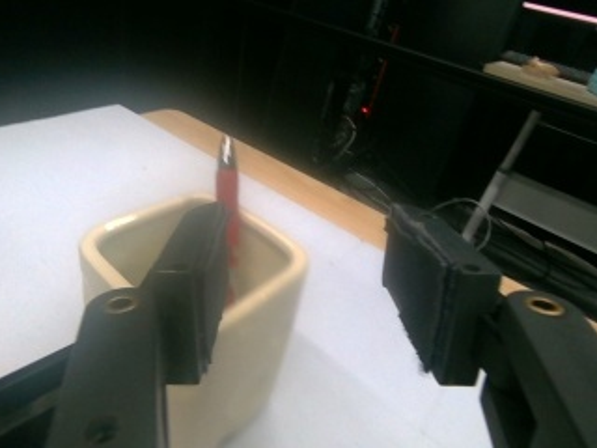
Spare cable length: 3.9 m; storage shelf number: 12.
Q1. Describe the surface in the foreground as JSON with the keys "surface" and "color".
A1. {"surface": "tabletop", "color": "white"}

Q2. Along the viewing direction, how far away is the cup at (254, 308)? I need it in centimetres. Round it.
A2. It's 16 centimetres away.

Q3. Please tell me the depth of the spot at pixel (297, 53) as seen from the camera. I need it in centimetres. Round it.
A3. 137 centimetres.

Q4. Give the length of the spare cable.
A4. 3.9 m

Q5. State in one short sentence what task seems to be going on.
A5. The robot seems to be putting a red pen into a cream-colored container or taking it out.

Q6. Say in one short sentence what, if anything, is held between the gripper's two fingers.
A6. The gripper's fingers are open, with nothing held between them.

